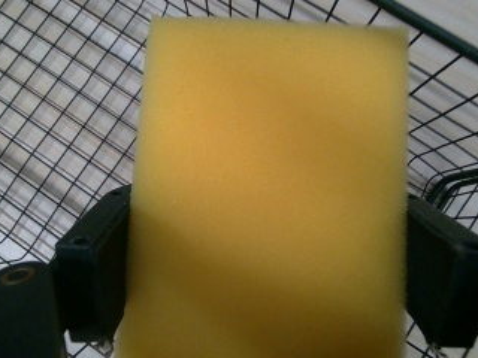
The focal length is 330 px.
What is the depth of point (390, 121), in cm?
6.9
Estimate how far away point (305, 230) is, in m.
0.069
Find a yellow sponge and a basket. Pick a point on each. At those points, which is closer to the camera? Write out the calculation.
Yellow sponge: pixel (266, 279), depth ≈ 6.8 cm
Basket: pixel (26, 67), depth ≈ 16.8 cm
Depths: 6.8 < 16.8
Closer: yellow sponge
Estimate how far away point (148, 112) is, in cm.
7.2
